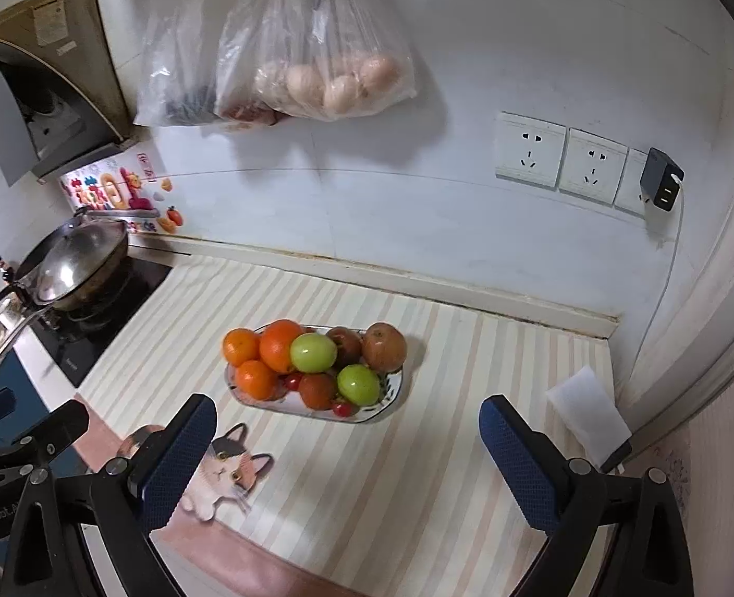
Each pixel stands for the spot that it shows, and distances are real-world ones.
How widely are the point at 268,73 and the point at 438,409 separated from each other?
49.1cm

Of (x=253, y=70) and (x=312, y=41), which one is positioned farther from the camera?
(x=253, y=70)

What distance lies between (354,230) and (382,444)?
349 mm

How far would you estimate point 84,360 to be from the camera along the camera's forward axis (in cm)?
52.7

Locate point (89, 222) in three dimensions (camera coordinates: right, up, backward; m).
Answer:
(-0.706, 0.202, -0.582)

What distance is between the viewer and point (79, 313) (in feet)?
1.79

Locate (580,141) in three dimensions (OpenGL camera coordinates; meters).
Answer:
(0.266, 0.194, -0.299)

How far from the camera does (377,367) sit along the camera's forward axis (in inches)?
17.17

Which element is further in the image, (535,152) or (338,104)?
(535,152)

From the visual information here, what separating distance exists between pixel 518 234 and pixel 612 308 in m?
0.23

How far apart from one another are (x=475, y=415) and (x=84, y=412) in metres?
0.45

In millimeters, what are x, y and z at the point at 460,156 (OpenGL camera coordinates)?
(127, 189, -391)

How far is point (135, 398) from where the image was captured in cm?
46.6

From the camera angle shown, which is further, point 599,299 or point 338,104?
point 599,299

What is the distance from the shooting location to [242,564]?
11.26 inches

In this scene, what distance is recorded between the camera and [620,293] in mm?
422

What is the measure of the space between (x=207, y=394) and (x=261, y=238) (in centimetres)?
33.8

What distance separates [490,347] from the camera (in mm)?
504

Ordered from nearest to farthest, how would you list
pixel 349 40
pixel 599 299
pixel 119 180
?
1. pixel 349 40
2. pixel 599 299
3. pixel 119 180

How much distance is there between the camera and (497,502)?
0.33 meters

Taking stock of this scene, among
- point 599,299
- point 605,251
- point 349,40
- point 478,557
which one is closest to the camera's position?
point 349,40

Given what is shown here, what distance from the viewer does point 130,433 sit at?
1.367 feet

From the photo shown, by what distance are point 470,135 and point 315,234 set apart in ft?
1.09
